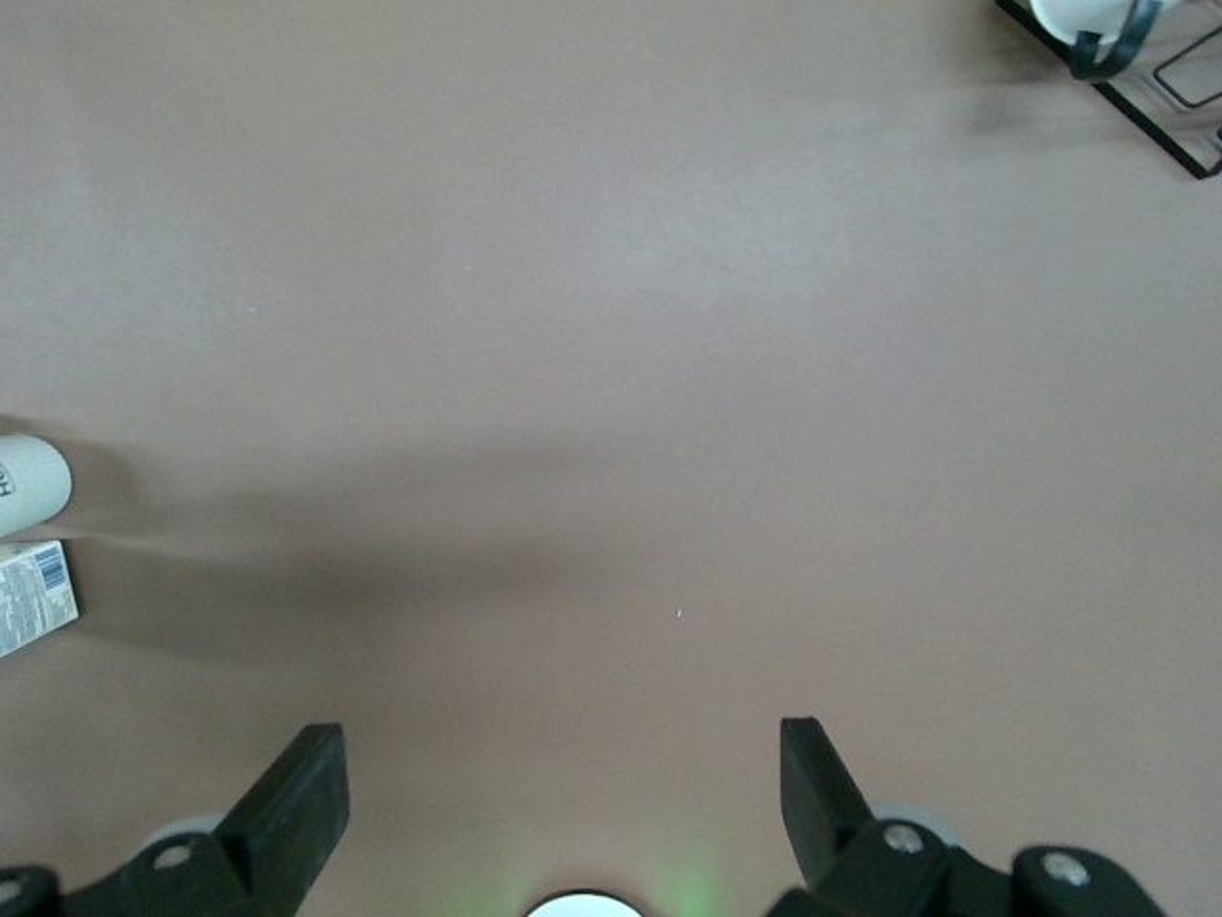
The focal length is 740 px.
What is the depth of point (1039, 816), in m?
0.68
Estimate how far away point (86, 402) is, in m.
0.61
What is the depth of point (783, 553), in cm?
63.4
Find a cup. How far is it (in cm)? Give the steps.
Pixel: (35, 478)
Edge pixels: (36, 438), (36, 524)
Span in the image = 524 - 438 = 86 px
True span ≈ 7.1 cm
Depth = focal length × true span / span in the image = 740 × 7.1 / 86 = 61.1 cm
